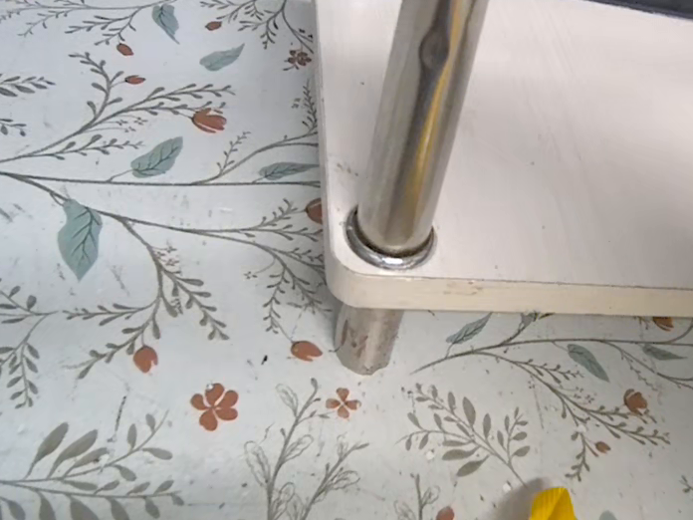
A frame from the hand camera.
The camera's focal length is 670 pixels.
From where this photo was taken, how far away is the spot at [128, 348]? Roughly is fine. The z-distance from the camera to the spot at [128, 348] is 10 in.
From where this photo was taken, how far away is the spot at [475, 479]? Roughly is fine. The z-distance from the camera to the spot at [475, 479] is 10 in.
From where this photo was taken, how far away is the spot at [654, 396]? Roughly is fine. The z-distance from the camera to the spot at [654, 396] is 11 in.
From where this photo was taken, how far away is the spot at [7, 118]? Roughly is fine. The z-distance from the camera to the spot at [7, 118] is 13 in.
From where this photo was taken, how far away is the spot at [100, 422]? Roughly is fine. The z-distance from the camera to the spot at [100, 422] is 10 in.
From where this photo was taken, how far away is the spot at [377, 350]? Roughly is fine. The z-distance from the camera to the spot at [377, 350] is 10 in.
